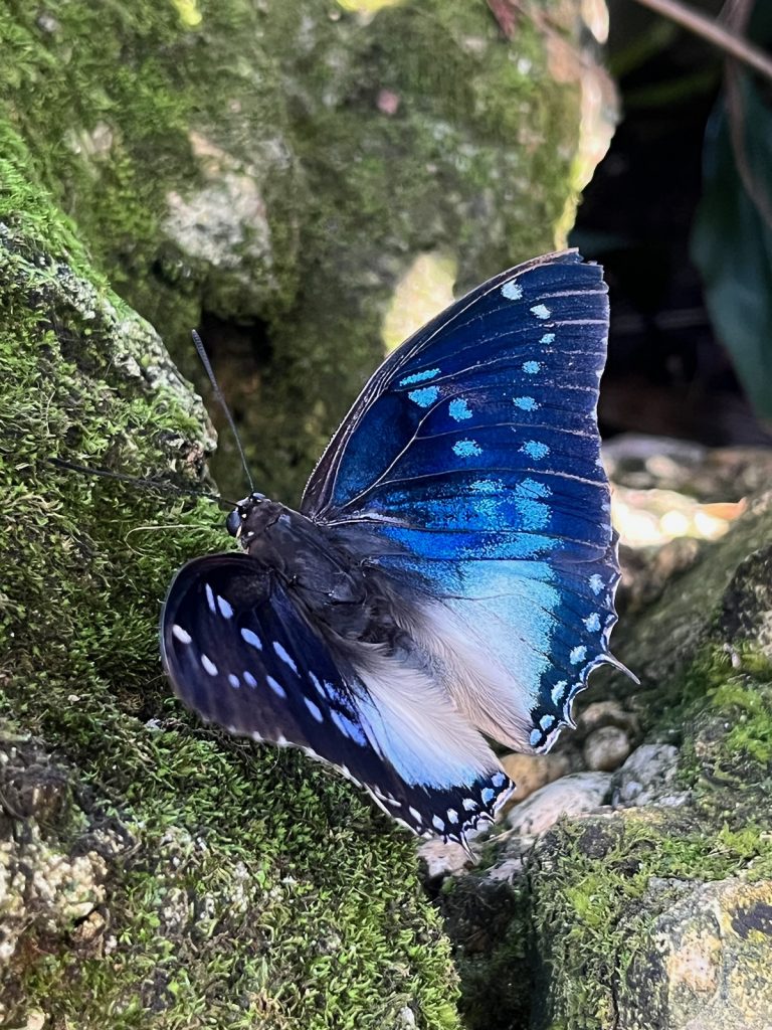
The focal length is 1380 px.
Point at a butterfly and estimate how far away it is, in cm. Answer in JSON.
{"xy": [428, 560], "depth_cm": 19.7}
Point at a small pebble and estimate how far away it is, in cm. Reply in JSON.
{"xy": [560, 802], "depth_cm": 19.3}
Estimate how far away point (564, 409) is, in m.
0.19
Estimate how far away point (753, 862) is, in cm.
16.9
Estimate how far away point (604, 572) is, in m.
0.19
